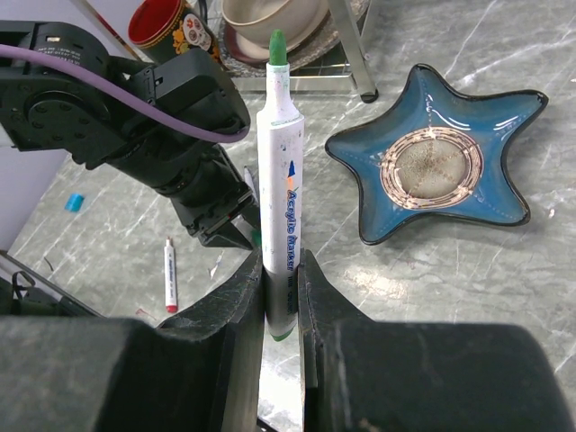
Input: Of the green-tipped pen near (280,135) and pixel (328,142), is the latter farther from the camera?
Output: Yes
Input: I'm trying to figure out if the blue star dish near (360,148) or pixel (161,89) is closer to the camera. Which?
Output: Pixel (161,89)
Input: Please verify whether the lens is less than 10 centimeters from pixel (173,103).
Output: No
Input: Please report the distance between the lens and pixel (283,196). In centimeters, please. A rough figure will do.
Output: 10 centimeters
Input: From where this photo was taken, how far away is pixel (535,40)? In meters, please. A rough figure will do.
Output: 0.40 meters
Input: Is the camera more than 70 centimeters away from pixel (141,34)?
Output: No
